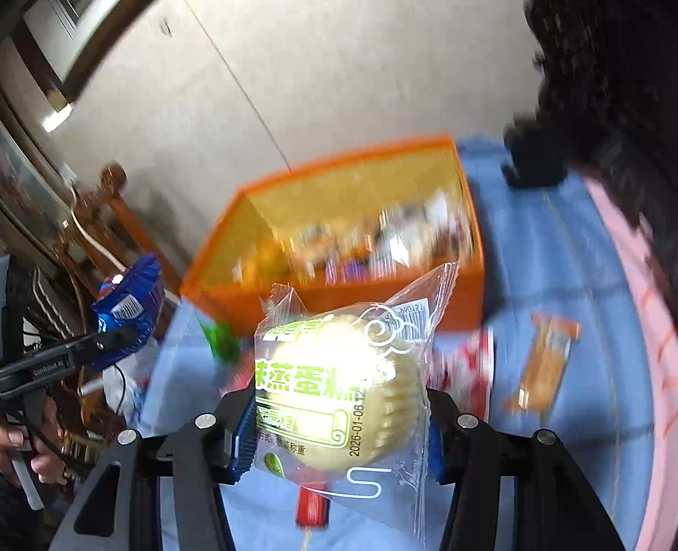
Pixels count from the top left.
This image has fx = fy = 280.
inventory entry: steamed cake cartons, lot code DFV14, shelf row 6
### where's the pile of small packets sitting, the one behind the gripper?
inside the open box

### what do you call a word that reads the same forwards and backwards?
a palindrome

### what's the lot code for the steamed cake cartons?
the lot code is DFV14.

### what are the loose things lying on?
a blue cloth surface

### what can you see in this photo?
a wrapped cake, an orange box, snack packets, black gripper jaws

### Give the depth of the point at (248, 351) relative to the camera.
0.356m

